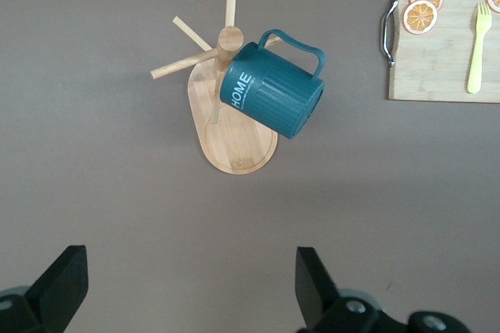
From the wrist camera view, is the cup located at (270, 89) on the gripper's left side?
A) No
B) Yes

A

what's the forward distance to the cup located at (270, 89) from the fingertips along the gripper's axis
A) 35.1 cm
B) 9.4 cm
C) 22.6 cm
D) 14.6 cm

C

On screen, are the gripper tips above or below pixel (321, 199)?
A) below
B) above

A

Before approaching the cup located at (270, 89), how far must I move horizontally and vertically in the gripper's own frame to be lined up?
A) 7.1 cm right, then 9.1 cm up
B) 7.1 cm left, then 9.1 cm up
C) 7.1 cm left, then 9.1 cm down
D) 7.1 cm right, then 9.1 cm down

A

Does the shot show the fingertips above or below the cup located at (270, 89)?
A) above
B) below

B

